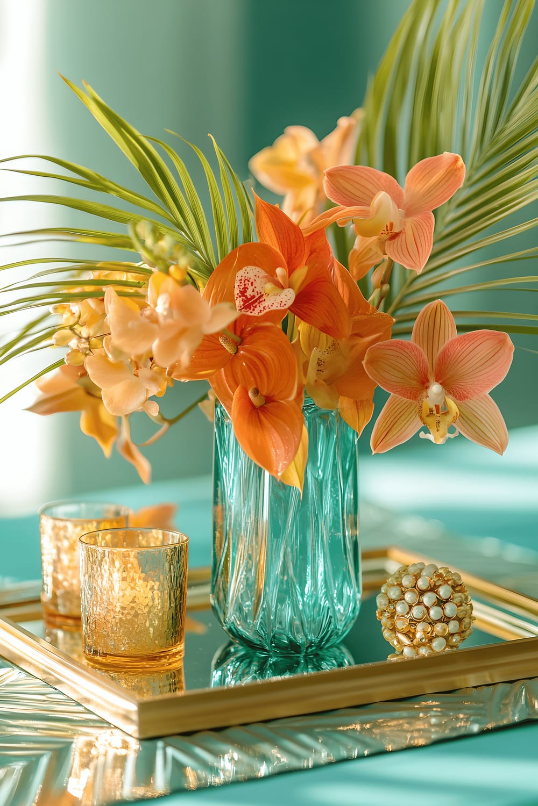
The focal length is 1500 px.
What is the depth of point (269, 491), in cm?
101.6
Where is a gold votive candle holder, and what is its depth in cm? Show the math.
Position in the image: (133, 597)
Endpoints: (133, 528), (135, 668)
Span in the image = √((135 - 133)² + (668 - 528)²) = 140 px
Actual span ≈ 9.3 cm
Distance = focal length × actual span / span in the image = 1500 × 9.3 / 140 = 99.6 cm
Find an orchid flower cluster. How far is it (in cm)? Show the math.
Position in the image: (286, 317)
Endpoints: (41, 379), (502, 333)
Span in the image = √((502 - 41)² + (379 - 333)²) = 463 px
Actual span ≈ 30.0 cm
Distance = focal length × actual span / span in the image = 1500 × 30.0 / 463 = 97.2 cm
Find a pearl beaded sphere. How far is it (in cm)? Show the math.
Position in the image: (424, 611)
Endpoints: (382, 627), (468, 593)
Span in the image = √((468 - 382)² + (627 - 593)²) = 92 px
Actual span ≈ 6.4 cm
Distance = focal length × actual span / span in the image = 1500 × 6.4 / 92 = 104.3 cm
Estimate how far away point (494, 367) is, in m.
0.970
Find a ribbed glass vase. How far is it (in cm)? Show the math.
Position in the image: (286, 540)
Endpoints: (281, 651), (305, 402)
Span in the image = √((305 - 281)² + (651 - 402)²) = 250 px
Actual span ≈ 17.2 cm
Distance = focal length × actual span / span in the image = 1500 × 17.2 / 250 = 103.2 cm
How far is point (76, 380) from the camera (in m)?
1.091
